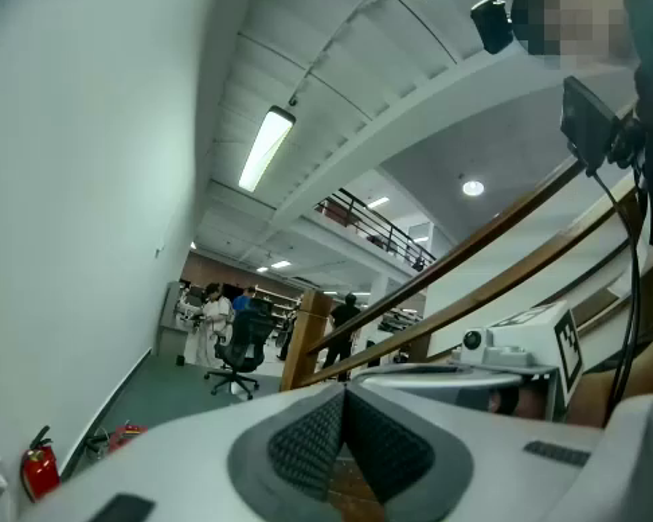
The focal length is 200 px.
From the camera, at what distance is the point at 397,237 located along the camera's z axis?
477.0 cm

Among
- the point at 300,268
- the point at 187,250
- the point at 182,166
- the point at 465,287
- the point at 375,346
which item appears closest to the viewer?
the point at 375,346

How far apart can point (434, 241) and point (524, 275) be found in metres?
6.225

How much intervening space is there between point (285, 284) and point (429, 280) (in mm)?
5832

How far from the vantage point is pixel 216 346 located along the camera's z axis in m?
2.132

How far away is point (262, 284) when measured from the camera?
606.4 cm

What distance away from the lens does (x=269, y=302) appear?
221.2 centimetres

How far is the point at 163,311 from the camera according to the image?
2338mm

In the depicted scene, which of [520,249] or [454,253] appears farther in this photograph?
[520,249]

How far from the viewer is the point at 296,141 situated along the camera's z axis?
72.17 inches

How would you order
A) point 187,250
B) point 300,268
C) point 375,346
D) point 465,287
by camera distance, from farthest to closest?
point 300,268 → point 187,250 → point 465,287 → point 375,346

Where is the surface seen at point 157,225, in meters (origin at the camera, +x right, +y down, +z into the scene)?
(-1.407, -0.332, 1.453)

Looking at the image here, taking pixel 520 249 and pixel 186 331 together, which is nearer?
pixel 520 249

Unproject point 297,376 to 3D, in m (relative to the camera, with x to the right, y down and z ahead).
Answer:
(-0.188, 0.709, 1.136)

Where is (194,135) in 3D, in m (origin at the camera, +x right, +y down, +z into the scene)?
(-1.076, -1.047, 1.403)

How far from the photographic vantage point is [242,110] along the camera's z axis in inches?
61.37

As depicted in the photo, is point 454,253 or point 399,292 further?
point 399,292

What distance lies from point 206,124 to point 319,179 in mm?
1165

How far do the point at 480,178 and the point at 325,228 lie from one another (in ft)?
11.591

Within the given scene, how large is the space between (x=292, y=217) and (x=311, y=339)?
2120 millimetres

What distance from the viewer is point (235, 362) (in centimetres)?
194.4

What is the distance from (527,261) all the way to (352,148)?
1.436 meters

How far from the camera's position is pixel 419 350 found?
6.550ft
